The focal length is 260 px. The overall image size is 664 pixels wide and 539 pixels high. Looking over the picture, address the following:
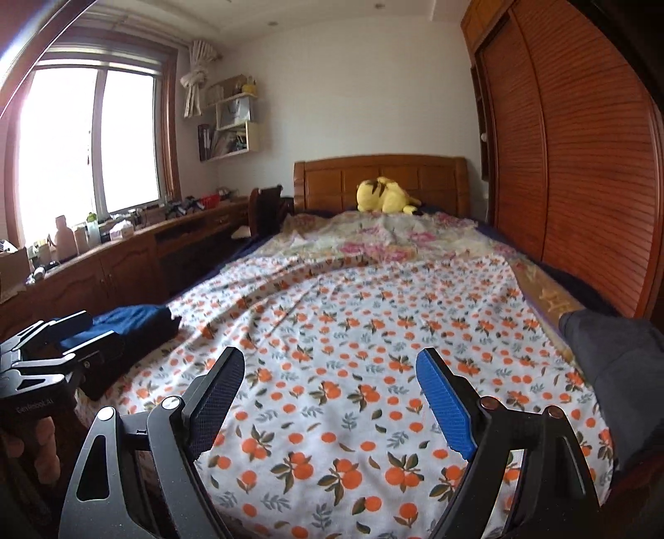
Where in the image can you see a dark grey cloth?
[618, 373]

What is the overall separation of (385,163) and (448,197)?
0.548 metres

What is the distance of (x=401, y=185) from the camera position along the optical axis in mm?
1810

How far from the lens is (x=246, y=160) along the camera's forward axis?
2042 mm

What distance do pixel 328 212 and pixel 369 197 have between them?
15.09 inches

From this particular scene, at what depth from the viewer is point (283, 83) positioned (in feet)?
5.617

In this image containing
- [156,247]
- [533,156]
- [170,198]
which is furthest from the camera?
[170,198]

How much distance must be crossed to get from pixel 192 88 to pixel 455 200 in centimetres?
218.8

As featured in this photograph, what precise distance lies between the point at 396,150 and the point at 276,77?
123.8 cm

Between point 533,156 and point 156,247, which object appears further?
point 156,247

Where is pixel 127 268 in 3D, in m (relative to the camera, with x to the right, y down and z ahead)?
(-1.026, -0.069, 1.029)

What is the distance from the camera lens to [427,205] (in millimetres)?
1776

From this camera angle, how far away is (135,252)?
1.075 meters

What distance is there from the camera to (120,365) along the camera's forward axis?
41.8 cm

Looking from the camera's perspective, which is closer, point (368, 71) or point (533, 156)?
point (533, 156)

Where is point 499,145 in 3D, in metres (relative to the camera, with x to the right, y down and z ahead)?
(1.026, -0.820, 1.150)

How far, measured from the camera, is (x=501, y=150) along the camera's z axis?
1142 millimetres

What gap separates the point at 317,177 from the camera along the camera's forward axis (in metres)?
1.937
